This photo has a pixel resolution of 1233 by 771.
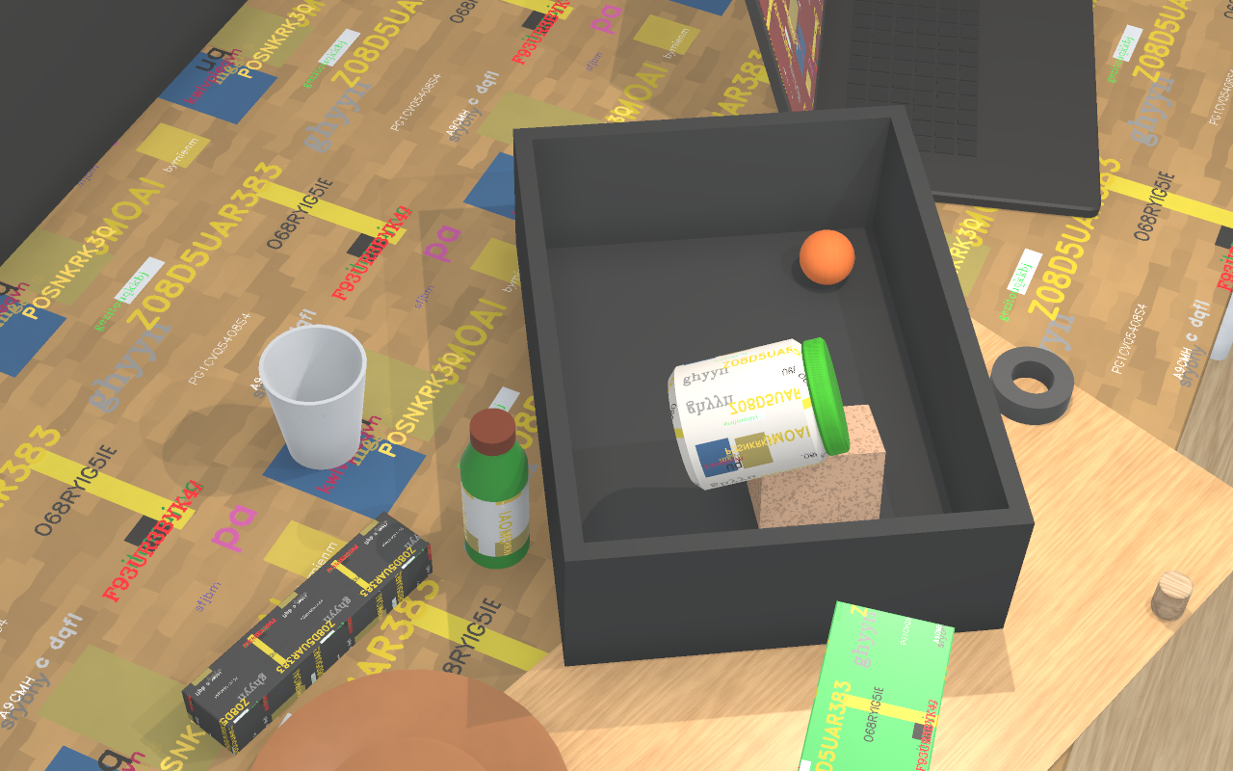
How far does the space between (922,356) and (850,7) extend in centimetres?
43.8

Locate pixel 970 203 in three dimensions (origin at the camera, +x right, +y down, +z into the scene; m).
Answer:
(0.289, -0.148, 1.619)

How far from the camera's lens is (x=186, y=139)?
1655 mm

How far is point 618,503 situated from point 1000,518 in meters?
0.284

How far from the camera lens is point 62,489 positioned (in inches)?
55.70

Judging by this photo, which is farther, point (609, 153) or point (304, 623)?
point (609, 153)

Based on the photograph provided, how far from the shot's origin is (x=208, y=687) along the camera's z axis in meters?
1.270

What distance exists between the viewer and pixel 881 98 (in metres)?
1.687

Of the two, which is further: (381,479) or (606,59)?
(606,59)

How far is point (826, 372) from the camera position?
1275 mm

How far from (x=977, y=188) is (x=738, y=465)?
1.465ft

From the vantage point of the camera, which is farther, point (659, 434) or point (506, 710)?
point (659, 434)

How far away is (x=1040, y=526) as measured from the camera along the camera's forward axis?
4.619 feet

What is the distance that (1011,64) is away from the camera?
1.722m

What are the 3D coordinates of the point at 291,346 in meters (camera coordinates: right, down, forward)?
(-0.231, -0.028, 1.409)

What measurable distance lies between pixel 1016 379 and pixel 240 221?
0.625m

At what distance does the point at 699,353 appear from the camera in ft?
4.935

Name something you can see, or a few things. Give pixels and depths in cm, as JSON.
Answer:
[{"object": "bottle", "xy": [495, 491], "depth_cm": 131.1}, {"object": "cylinder", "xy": [1171, 596], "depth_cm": 133.7}]
